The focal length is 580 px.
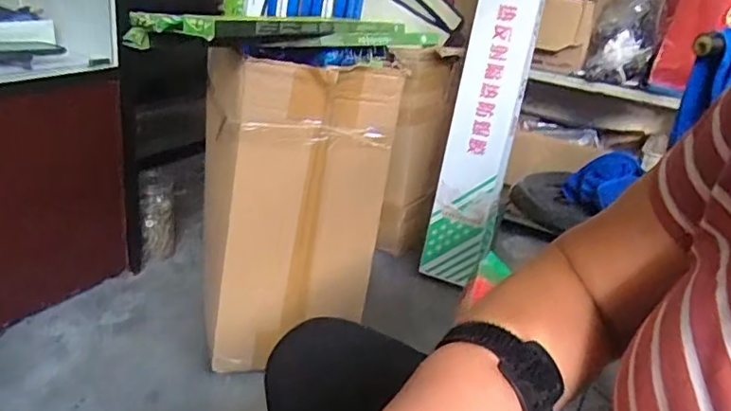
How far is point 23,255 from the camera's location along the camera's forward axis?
1.308 meters

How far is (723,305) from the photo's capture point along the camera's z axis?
0.794ft

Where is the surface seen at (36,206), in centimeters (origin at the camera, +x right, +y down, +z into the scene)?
(-71.4, 0.3, 125.4)

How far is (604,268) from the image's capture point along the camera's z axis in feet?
1.110

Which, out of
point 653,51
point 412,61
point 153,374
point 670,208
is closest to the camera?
point 670,208

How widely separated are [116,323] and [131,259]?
0.839ft

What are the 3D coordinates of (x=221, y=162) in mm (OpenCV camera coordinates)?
(-242, -72, 967)

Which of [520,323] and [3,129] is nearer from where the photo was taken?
[520,323]

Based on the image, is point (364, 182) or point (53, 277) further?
point (53, 277)

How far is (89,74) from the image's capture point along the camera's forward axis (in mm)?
1068

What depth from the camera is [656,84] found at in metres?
1.411

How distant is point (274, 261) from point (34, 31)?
0.650m

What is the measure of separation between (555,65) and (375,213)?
803 millimetres

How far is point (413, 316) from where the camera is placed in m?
1.351

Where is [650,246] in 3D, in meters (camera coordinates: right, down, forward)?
(0.155, 0.022, 0.315)

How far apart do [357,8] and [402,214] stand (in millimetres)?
536

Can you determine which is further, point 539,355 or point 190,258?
point 190,258

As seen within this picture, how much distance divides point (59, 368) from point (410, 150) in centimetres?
86.2

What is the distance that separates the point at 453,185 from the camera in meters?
1.346

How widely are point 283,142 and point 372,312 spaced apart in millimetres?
588

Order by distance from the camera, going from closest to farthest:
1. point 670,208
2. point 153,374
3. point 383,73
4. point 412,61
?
1. point 670,208
2. point 383,73
3. point 153,374
4. point 412,61

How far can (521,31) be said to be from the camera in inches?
50.05

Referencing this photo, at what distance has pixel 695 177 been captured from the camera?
306 millimetres
